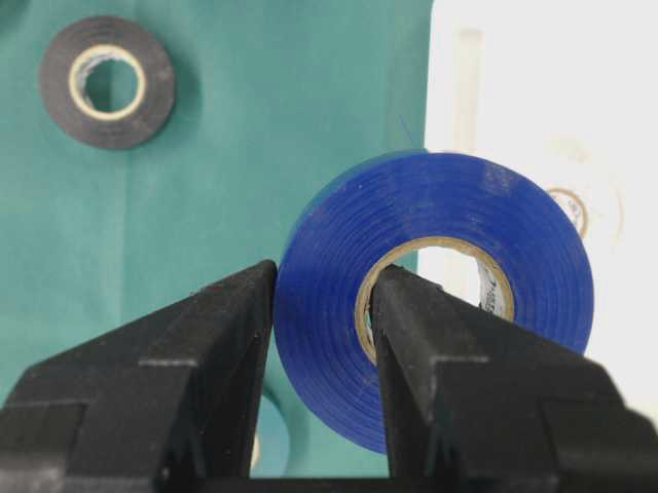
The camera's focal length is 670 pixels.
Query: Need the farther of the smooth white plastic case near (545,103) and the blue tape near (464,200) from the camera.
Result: the smooth white plastic case
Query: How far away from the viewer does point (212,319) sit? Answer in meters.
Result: 0.109 m
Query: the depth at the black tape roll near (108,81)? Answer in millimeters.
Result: 335 mm
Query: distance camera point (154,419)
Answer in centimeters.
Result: 8.0 cm
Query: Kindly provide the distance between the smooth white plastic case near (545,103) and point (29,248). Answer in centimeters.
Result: 29.1 cm
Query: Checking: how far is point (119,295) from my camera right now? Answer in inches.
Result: 14.0 in
